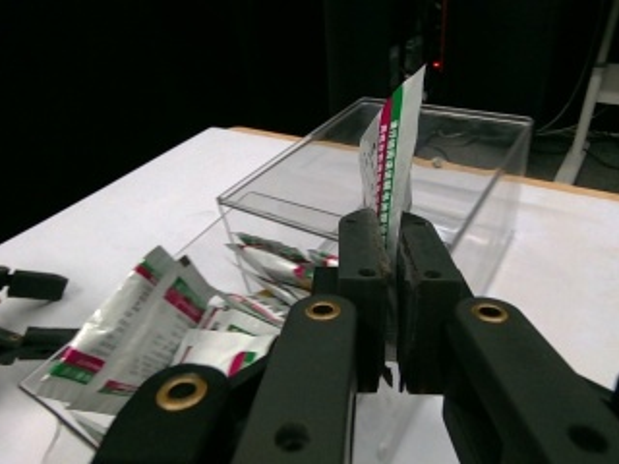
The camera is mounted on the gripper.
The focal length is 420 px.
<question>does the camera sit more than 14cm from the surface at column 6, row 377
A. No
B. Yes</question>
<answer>B.</answer>
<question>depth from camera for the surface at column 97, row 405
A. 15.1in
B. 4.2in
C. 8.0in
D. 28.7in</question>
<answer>C.</answer>
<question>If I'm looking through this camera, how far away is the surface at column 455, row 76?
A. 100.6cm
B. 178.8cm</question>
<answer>B.</answer>
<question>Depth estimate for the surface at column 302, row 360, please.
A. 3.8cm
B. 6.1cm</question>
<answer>B.</answer>
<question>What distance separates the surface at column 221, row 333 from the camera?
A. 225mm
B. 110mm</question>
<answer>A.</answer>
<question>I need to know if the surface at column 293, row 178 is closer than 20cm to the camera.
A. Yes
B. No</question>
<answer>B.</answer>
